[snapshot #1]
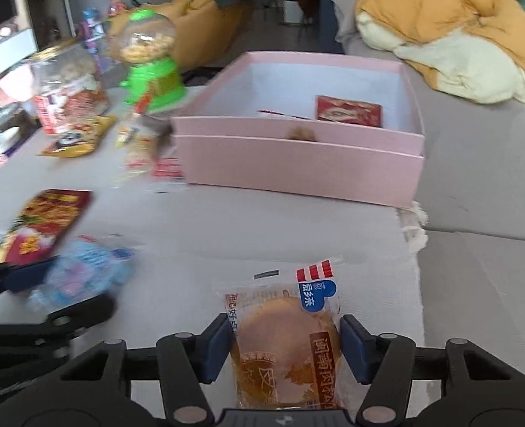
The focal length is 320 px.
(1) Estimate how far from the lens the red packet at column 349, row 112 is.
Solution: 0.333 metres
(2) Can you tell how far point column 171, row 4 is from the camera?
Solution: 1.303 metres
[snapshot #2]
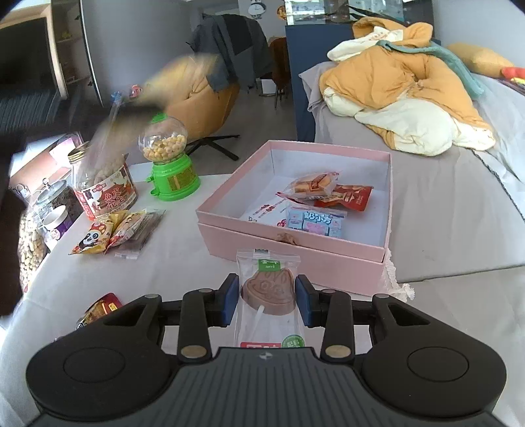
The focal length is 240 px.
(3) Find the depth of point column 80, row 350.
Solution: 0.045 metres
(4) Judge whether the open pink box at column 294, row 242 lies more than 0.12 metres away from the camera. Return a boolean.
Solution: true
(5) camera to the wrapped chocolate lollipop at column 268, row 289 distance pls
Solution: 0.130 metres
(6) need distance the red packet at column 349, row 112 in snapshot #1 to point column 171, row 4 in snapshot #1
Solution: 1.456 metres
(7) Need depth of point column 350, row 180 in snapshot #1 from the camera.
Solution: 0.238 metres
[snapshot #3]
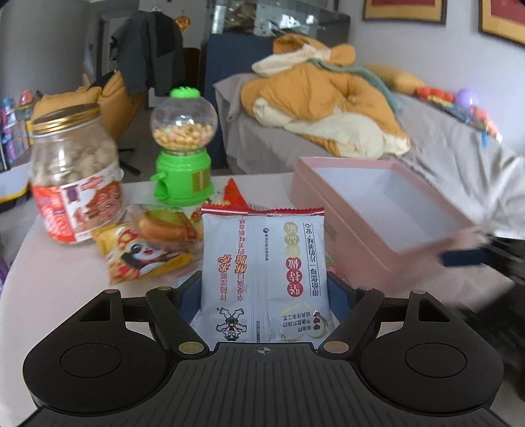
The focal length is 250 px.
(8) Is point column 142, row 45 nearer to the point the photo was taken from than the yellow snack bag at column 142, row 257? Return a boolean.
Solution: false
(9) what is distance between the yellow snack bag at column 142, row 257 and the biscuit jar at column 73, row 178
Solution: 0.107 metres
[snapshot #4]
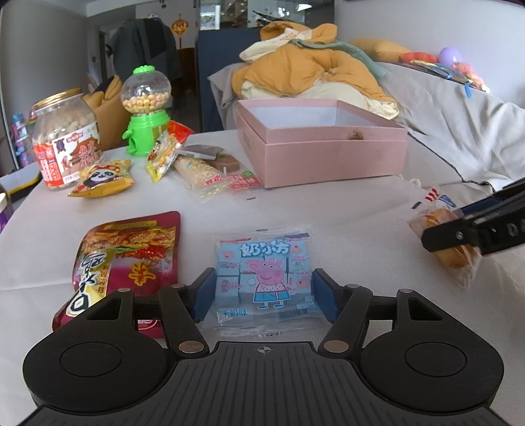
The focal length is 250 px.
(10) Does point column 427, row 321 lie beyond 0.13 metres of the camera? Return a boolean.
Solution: false
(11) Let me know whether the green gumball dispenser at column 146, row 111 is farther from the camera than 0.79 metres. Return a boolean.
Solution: false
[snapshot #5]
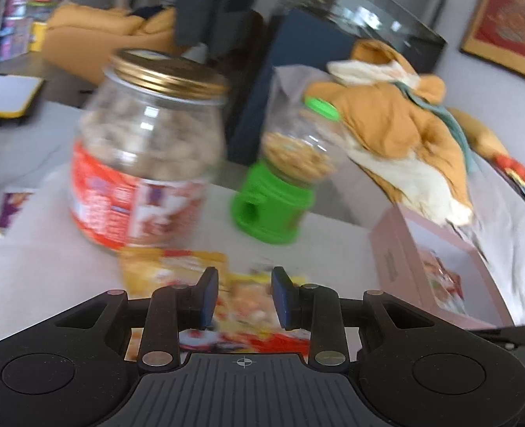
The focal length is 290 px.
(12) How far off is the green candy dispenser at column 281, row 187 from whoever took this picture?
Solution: 0.282 metres
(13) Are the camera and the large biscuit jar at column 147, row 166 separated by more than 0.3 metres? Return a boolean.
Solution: false
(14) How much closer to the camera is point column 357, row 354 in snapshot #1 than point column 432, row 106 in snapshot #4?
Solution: 0.619 metres
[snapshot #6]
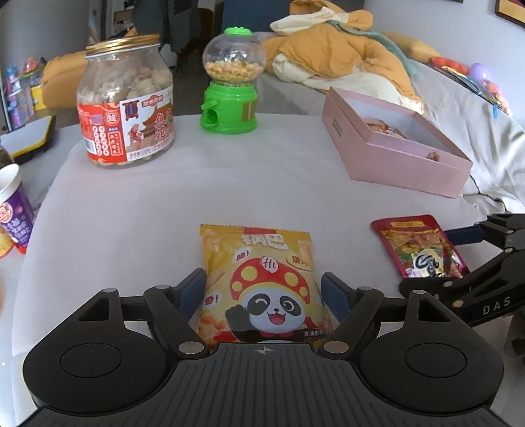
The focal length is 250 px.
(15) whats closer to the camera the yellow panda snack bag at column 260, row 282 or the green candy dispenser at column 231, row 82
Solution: the yellow panda snack bag
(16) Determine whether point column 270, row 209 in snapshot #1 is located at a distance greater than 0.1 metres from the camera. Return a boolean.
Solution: true
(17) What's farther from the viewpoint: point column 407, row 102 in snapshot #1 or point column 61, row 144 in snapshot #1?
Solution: point column 61, row 144 in snapshot #1
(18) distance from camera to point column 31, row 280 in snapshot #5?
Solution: 0.151 metres
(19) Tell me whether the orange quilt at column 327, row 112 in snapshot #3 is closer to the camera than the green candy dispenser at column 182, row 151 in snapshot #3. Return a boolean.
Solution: false
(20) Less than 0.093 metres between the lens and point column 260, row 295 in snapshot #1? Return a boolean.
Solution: false
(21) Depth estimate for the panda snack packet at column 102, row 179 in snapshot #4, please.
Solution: 0.239 metres
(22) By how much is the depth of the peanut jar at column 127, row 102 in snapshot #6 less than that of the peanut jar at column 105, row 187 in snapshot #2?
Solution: 0.159 metres
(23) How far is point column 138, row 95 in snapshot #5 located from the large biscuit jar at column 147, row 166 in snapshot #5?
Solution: 0.046 metres
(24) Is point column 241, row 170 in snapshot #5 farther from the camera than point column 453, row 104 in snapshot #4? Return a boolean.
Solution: true
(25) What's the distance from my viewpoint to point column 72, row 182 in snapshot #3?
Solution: 0.184 metres
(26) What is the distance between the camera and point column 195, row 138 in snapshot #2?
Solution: 1.560 metres
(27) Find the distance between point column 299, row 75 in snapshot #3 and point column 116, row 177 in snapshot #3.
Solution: 0.883 metres
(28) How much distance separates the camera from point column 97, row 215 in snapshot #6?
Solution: 0.182 metres
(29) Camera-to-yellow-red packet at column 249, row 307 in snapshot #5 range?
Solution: 0.195 metres
